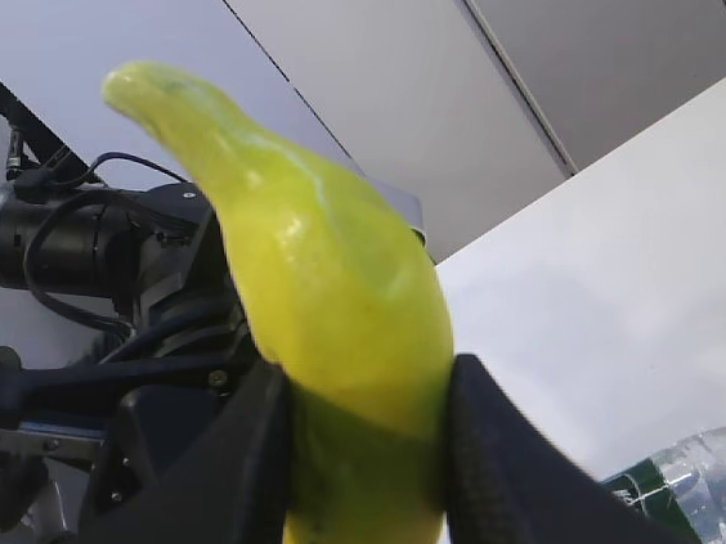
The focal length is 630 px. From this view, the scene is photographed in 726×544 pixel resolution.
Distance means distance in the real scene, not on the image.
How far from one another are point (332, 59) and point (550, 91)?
408 millimetres

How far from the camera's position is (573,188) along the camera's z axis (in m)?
0.72

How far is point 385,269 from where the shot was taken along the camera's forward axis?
0.10 m

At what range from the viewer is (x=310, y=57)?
1.13 meters

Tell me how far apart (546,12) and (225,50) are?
573 millimetres

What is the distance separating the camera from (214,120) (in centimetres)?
10.5

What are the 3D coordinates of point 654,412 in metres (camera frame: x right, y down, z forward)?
(0.207, 0.099, 0.457)

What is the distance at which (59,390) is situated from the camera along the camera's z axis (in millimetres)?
214

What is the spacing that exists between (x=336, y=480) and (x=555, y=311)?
52.6 cm

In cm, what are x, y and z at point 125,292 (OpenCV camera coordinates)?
(-11.5, 1.0, 30.9)

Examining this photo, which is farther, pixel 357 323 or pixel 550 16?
pixel 550 16

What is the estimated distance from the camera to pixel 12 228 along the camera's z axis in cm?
30.6

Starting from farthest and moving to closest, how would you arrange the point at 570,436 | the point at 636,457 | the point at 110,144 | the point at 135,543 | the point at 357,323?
the point at 110,144 > the point at 570,436 > the point at 636,457 > the point at 357,323 > the point at 135,543

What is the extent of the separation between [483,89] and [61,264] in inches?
38.31

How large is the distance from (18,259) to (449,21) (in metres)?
0.93

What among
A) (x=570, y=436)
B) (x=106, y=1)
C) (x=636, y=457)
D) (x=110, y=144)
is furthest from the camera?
(x=110, y=144)

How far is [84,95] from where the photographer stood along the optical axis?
1.12 metres

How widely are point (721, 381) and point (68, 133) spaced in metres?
1.10

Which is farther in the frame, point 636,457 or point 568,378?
point 568,378

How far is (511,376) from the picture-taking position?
57.2 cm

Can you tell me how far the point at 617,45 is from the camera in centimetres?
114.0

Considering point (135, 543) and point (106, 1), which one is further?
point (106, 1)

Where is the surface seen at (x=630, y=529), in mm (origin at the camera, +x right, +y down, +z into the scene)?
(27, 26, 67)
